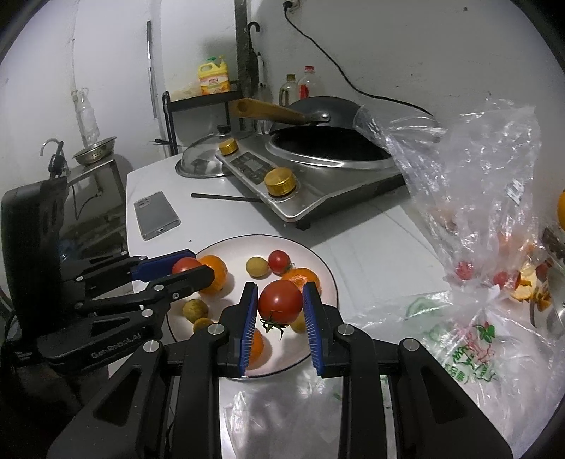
Estimate how far from the lens the point at (199, 85) is. Give it in meters. Answer in a sentence.
Answer: Measured from the camera, the point at (199, 85) is 0.855 m away.
Would the point at (150, 210) be more than 0.5 m from the camera in this shot? Write 1 for yes and 0 for no.
Answer: 0
The point at (402, 156) vs the point at (338, 338), which is nearer the lens? Answer in a sentence.
Answer: In the comparison between the point at (402, 156) and the point at (338, 338), the closer to the camera is the point at (338, 338).
What distance is there between the point at (402, 156) and the point at (108, 324)? Give it in meters. Reply in plain English.
Answer: Straight-line distance, the point at (402, 156) to the point at (108, 324): 0.429 m.
Find out if the point at (108, 324) is farther than 0.2 m from the camera
Write 1 for yes and 0 for no.
Answer: 0
For this photo, is the point at (432, 248) or the point at (277, 317) closer to the camera? Answer in a sentence.
Answer: When the point at (432, 248) and the point at (277, 317) are compared by distance to the camera, the closer is the point at (277, 317).
